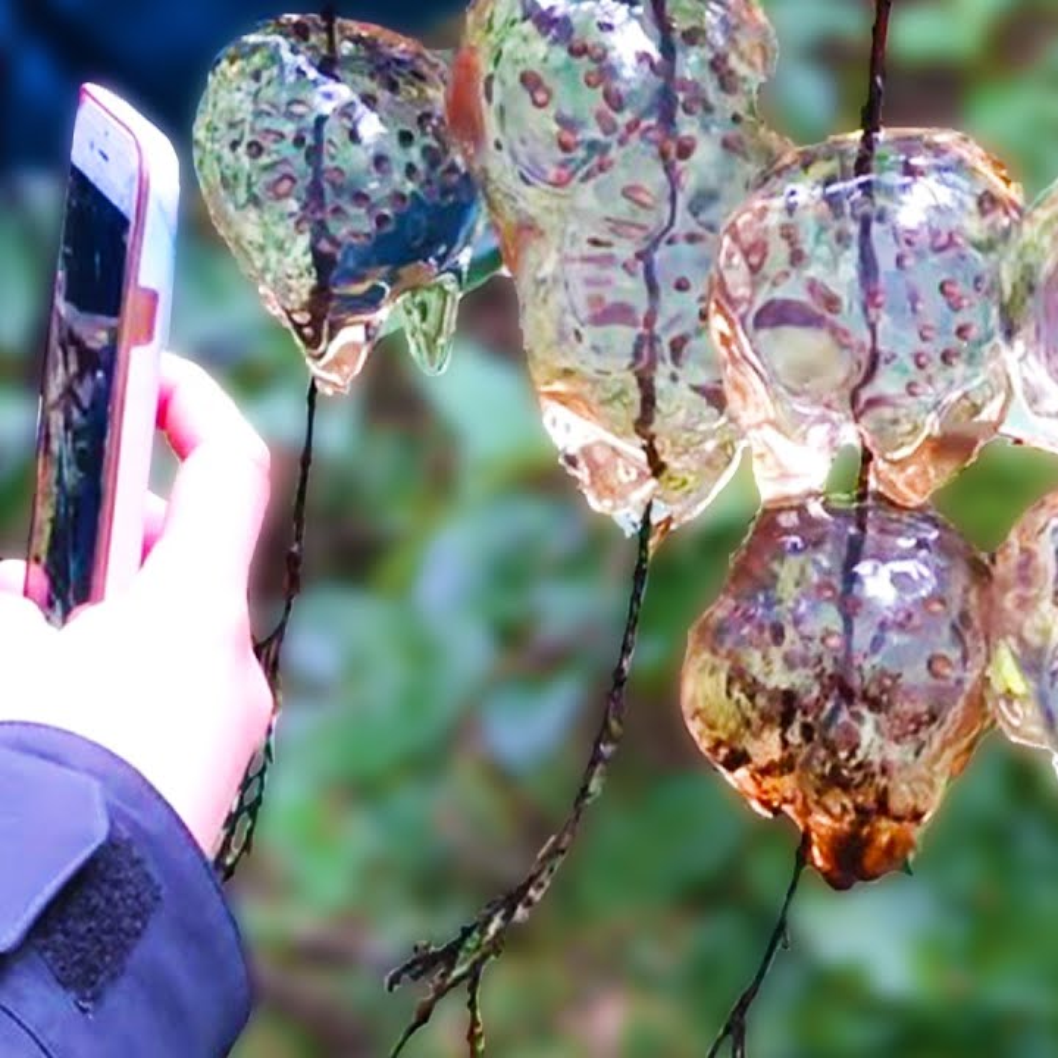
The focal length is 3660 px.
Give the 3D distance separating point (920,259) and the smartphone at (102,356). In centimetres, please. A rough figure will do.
24
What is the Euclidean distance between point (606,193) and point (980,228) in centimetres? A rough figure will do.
10
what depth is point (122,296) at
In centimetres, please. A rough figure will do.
97
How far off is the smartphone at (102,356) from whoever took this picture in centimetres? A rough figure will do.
98
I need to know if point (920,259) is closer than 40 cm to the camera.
no
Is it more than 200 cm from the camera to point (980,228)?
no
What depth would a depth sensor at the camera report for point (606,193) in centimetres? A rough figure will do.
93
